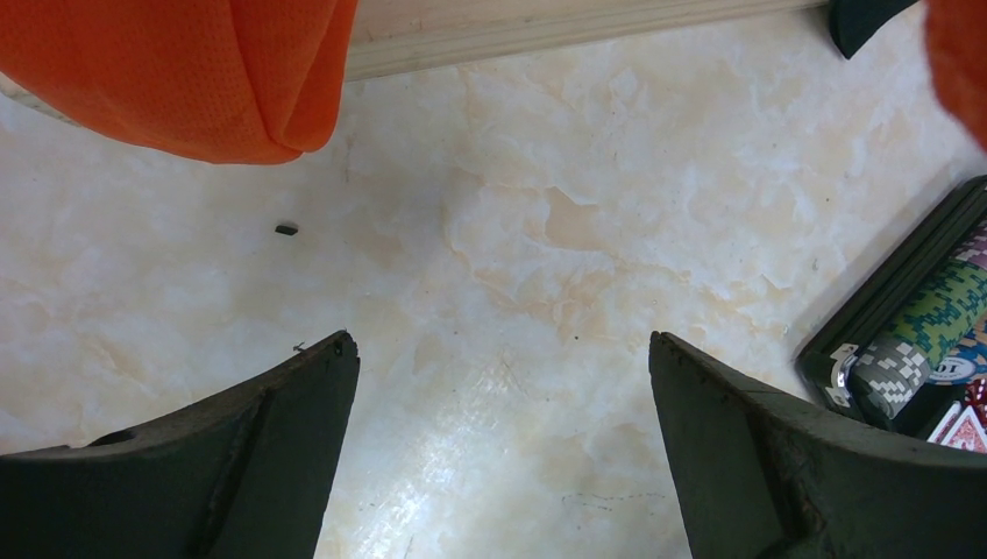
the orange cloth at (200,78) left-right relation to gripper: Left.
